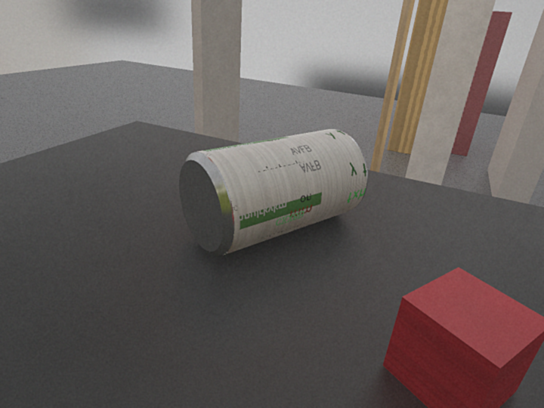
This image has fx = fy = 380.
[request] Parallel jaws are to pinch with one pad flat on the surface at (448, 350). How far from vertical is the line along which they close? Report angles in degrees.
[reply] 90
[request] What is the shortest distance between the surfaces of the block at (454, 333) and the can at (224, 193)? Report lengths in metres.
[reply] 0.09
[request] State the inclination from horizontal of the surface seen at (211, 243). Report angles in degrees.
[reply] 90
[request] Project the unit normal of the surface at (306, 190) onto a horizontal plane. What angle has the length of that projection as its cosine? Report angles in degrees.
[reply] 17
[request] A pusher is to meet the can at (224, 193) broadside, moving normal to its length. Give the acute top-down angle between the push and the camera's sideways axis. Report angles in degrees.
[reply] 51
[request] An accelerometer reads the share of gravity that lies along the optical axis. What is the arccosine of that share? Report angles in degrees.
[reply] 63
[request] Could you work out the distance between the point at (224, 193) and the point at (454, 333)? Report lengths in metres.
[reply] 0.13
